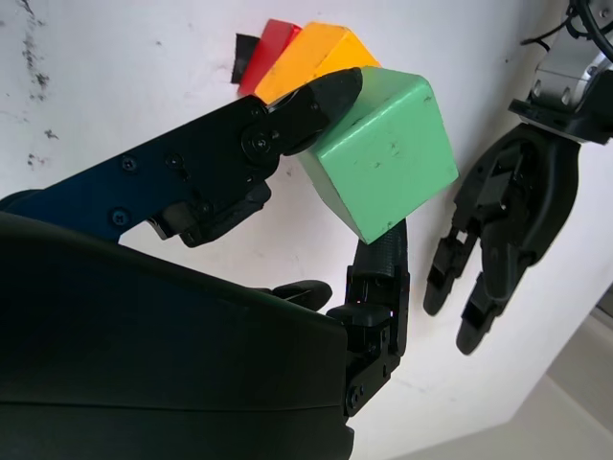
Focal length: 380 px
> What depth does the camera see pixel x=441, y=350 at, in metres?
0.528 metres.
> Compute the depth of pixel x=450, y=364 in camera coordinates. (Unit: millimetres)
563 millimetres.
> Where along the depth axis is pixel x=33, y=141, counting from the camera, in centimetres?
21.4 centimetres.
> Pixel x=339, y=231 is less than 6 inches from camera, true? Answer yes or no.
No.
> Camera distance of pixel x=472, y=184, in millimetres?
309 millimetres.
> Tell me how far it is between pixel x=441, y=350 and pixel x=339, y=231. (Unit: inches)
11.6 inches.
